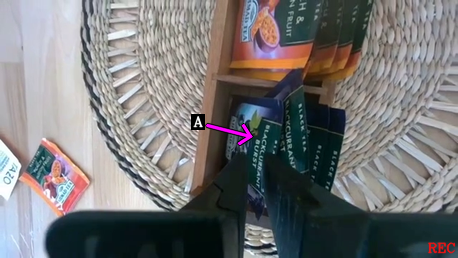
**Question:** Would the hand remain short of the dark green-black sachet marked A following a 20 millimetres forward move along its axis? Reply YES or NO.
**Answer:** YES.

